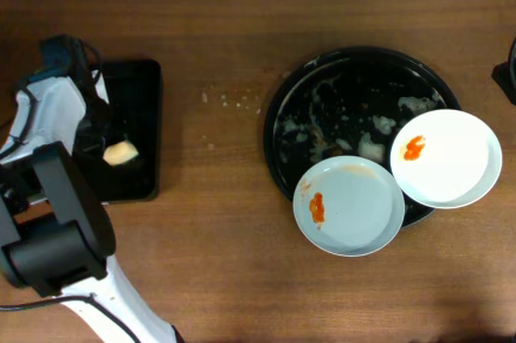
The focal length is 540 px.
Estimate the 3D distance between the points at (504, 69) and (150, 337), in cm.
52.6
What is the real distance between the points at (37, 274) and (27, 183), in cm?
8.9
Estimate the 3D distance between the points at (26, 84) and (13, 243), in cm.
24.7
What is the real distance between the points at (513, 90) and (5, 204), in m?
0.533
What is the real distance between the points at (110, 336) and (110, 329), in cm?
1.2
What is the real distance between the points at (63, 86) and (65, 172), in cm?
18.4
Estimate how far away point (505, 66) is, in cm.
64.6
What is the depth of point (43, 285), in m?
0.524
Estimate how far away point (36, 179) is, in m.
0.533
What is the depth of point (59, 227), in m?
0.515
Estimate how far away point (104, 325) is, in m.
0.589
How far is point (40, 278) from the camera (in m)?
0.520
